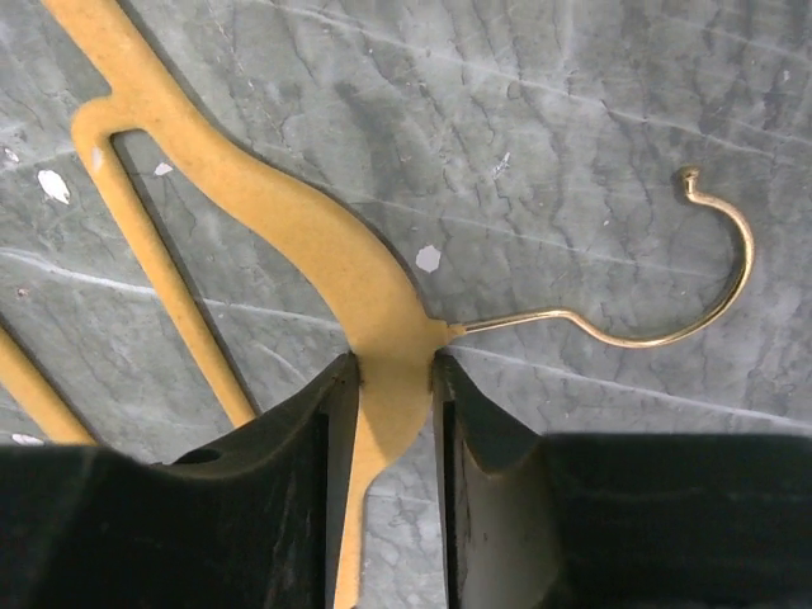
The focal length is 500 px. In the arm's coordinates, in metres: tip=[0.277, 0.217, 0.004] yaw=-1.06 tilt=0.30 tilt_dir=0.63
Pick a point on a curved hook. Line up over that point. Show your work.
Curved hook: at (689, 174)
Where the gripper would land: (405, 357)
Error right in the picture ≈ 0.067 m
Error up in the picture ≈ 0.059 m
Picture right, in the arm's axes = (cos(yaw), sin(yaw)) = (cos(-1.06), sin(-1.06)) = (0.489, -0.872)
Picture up, in the arm's axes = (-sin(yaw), cos(yaw)) = (0.872, 0.489)
Move = error right × picture right + error up × picture up = 0.067 × (0.489, -0.872) + 0.059 × (0.872, 0.489) = (0.084, -0.030) m
Target = tip + move = (0.277, 0.217) + (0.084, -0.030) = (0.361, 0.187) m
Length of the move = √(0.084² + (-0.030)²) = 0.089 m
Already lined up (within 0.02 m)? 0.089 ≥ 0.02, so no
